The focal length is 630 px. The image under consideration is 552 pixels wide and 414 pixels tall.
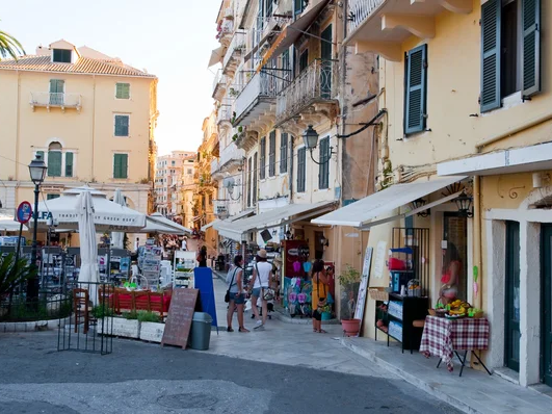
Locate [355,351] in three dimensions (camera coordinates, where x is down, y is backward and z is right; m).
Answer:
(2.60, -11.48, 1.43)

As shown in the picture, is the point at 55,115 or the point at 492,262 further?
the point at 55,115

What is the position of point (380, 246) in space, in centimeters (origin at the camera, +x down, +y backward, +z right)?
(78, -1278, 211)

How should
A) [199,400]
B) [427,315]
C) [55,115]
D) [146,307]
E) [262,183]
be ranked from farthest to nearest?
[55,115] → [262,183] → [146,307] → [427,315] → [199,400]

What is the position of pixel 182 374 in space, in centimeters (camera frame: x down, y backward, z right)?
(244, -920, -136)

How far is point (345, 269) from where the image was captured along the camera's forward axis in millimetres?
15802

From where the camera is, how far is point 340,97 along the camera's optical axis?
16.0 m

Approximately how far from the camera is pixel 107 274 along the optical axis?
19727 millimetres

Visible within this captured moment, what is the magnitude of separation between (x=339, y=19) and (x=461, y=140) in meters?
7.50

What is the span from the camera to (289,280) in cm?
1768

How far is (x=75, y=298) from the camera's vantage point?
1226cm

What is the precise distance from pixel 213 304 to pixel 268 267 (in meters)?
2.72

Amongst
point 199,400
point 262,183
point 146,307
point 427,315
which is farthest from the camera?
point 262,183

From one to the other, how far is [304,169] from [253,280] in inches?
218

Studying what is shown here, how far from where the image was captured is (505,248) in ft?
29.9

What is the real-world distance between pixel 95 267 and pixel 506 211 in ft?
30.4

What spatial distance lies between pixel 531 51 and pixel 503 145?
1.31 meters

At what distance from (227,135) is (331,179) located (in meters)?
24.5

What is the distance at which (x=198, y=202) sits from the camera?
2640 inches

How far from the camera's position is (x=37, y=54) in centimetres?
4749

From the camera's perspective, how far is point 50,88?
43.7m

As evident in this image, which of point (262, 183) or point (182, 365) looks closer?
point (182, 365)
